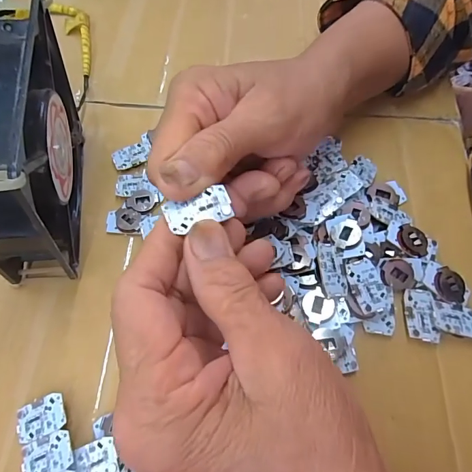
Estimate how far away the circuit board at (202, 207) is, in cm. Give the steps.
Endpoints: (165, 221), (230, 199)
Actual span ≈ 3.0 cm
Span in the image = sqrt((230 - 165)^2 + (221 - 199)^2) = 69 px
Focal length ≈ 380 px
Depth = focal length * actual span / span in the image = 380 * 3.0 / 69 = 16.5 cm
